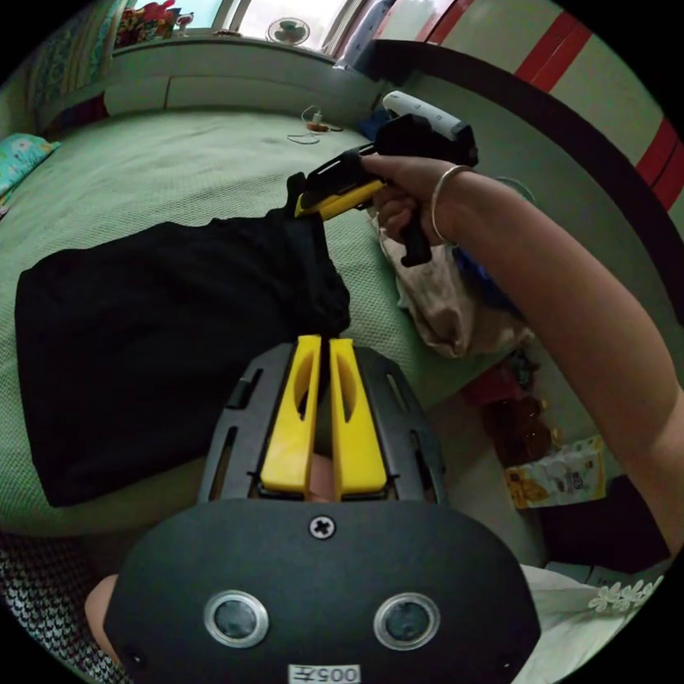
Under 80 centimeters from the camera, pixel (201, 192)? Yes
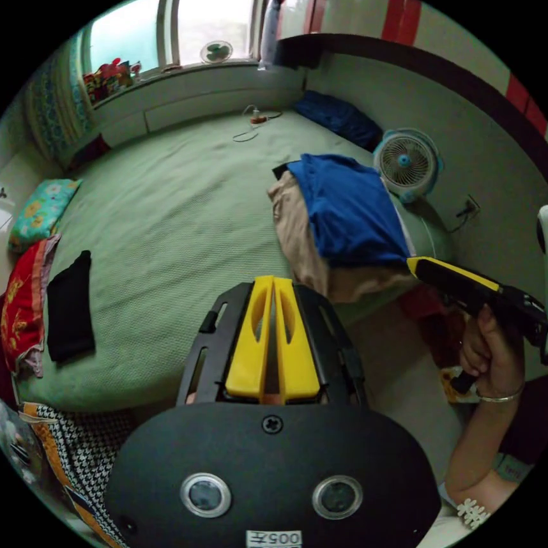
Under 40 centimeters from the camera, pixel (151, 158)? No
